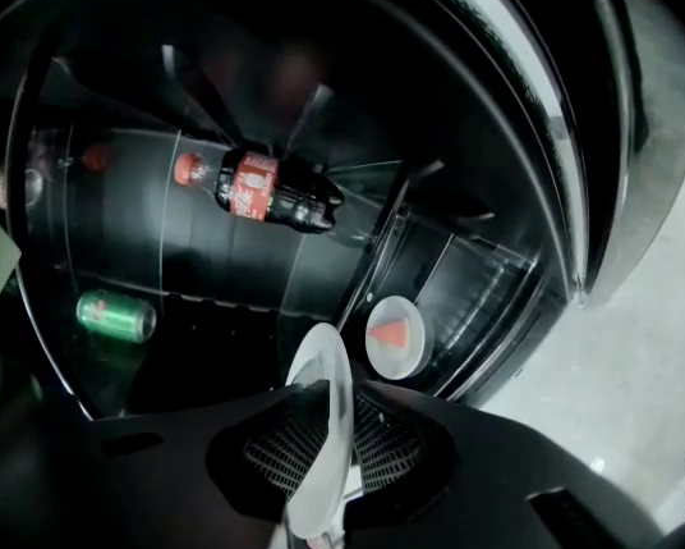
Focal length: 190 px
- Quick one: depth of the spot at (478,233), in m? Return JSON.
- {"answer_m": 0.217}
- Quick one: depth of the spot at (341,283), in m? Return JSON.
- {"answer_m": 0.378}
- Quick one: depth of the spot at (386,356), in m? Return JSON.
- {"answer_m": 0.327}
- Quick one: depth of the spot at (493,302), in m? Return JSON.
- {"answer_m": 0.349}
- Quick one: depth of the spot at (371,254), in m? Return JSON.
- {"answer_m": 0.121}
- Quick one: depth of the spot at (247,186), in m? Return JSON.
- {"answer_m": 0.138}
